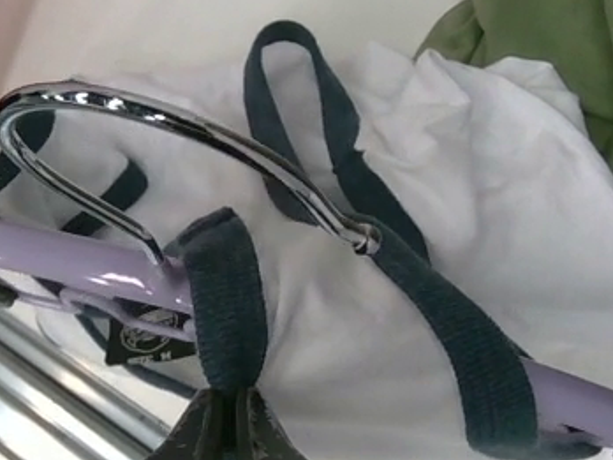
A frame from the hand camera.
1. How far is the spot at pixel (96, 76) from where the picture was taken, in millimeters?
423
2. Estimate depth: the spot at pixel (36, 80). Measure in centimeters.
43.4
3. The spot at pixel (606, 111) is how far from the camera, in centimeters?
33.2
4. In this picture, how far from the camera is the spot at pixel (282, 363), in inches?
6.7
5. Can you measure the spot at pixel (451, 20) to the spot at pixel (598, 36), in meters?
0.076
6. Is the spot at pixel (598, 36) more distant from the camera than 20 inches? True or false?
false
